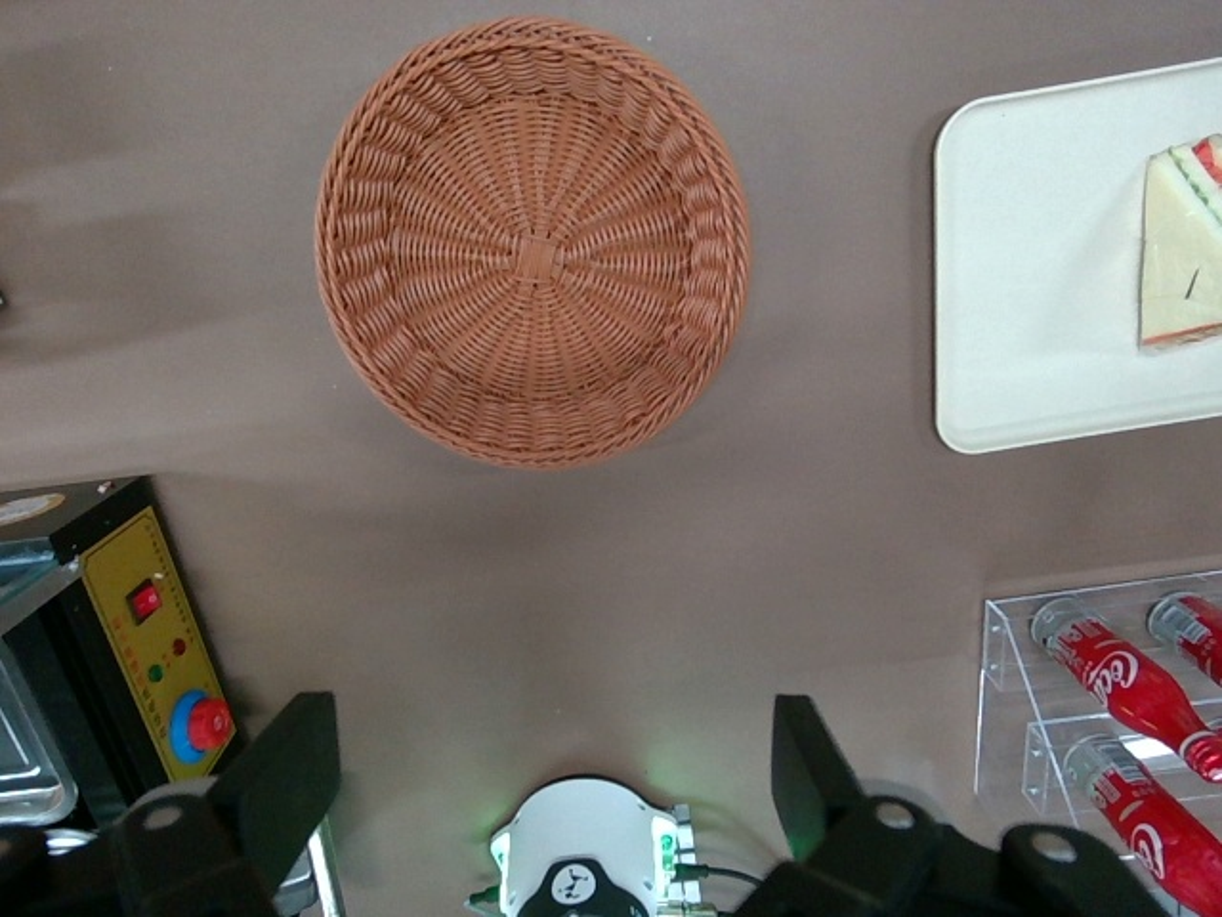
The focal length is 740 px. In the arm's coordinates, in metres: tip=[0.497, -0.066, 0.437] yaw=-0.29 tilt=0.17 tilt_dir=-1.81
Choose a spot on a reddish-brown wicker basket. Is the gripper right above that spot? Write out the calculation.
Reddish-brown wicker basket: pixel (531, 228)
Where the gripper would land: (591, 356)
Offset right in the image ≈ -0.040 m
Offset up in the image ≈ 0.093 m
Image right, in the arm's axes = (cos(yaw), sin(yaw)) = (cos(-0.29), sin(-0.29)) = (0.958, -0.286)
Image up, in the arm's axes = (-sin(yaw), cos(yaw)) = (0.286, 0.958)
Move = offset right × image right + offset up × image up = -0.040 × (0.958, -0.286) + 0.093 × (0.286, 0.958) = (-0.012, 0.101) m
Target = tip + move = (0.497, -0.066) + (-0.012, 0.101) = (0.485, 0.035) m
Length of the move = √((-0.012)² + 0.101²) = 0.102 m
Lined up (within 0.02 m)? 0.102 ≥ 0.02, so no
